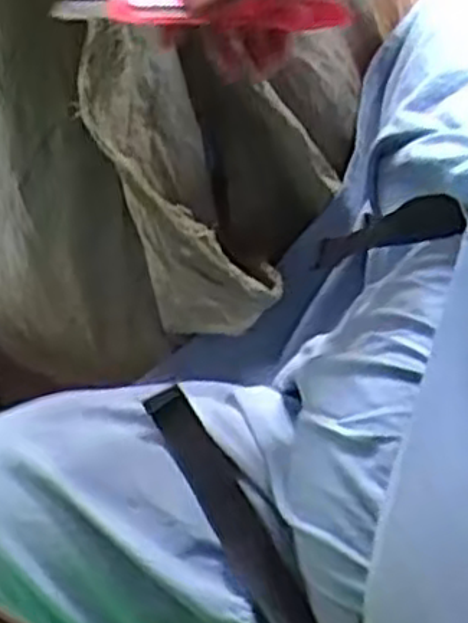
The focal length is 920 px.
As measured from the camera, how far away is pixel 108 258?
0.76 metres

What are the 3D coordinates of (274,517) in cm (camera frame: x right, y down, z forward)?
(2.1, 10.9, 49.9)

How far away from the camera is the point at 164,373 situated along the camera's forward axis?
758 mm

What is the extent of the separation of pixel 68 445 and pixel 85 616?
9.9 centimetres

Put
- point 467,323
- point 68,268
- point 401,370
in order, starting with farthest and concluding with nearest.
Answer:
1. point 68,268
2. point 401,370
3. point 467,323

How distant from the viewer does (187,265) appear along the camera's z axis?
2.318 ft

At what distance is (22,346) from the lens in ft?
2.89

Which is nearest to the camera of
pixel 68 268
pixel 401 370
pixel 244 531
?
pixel 401 370

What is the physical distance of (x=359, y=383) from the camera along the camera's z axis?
0.45m

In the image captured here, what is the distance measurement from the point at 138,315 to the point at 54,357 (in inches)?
5.36

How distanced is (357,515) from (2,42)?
444 mm

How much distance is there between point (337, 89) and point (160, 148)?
5.98 inches

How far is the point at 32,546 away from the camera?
54.2 cm

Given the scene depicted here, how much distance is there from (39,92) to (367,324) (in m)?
0.36

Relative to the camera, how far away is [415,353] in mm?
437

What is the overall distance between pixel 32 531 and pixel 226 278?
263 mm

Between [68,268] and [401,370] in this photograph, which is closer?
[401,370]

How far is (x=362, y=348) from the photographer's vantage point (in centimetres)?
46.5

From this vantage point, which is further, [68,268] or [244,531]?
[68,268]

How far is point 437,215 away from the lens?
1.565 ft

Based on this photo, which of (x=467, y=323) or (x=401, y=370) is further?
(x=401, y=370)

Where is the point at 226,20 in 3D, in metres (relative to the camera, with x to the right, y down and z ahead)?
(-0.004, -0.149, 0.466)

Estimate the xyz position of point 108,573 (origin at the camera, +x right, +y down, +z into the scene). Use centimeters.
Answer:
(-7.1, 14.7, 51.8)
